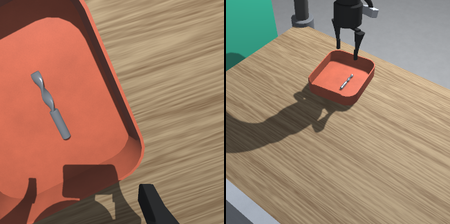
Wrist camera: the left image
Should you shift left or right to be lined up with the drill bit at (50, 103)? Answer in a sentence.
The side of the gripper that the drill bit at (50, 103) is on is the left.
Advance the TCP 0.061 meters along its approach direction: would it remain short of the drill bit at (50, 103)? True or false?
True
